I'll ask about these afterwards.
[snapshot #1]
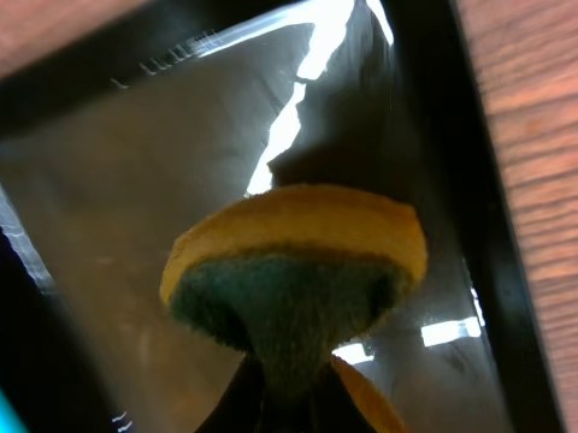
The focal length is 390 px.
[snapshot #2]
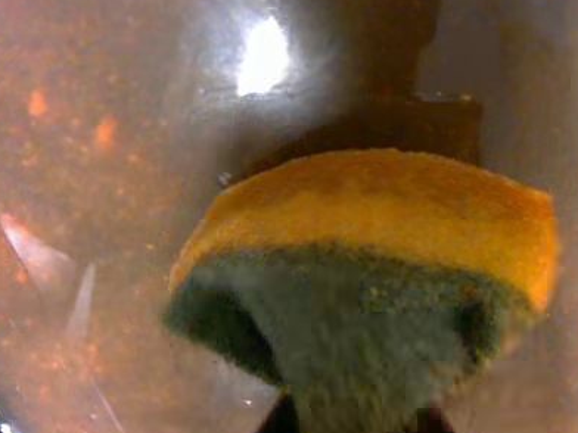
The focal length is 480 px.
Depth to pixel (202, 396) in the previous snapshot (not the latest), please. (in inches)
7.2 inches

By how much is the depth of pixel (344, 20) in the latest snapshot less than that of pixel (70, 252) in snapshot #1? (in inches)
3.4 inches

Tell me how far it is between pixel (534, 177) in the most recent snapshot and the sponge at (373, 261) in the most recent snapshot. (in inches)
1.8 inches

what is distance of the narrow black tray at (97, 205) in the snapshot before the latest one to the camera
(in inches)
6.3 inches

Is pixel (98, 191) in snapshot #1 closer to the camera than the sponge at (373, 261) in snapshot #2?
no

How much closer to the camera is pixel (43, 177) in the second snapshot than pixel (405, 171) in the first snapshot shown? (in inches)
1.5 inches

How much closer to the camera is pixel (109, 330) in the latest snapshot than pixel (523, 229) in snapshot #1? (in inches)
1.0 inches

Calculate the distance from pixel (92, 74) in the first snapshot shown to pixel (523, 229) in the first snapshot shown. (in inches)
6.8 inches

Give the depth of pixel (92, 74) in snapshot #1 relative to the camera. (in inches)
5.8 inches

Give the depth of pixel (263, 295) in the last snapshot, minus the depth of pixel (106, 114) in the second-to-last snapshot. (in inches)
-3.0 inches

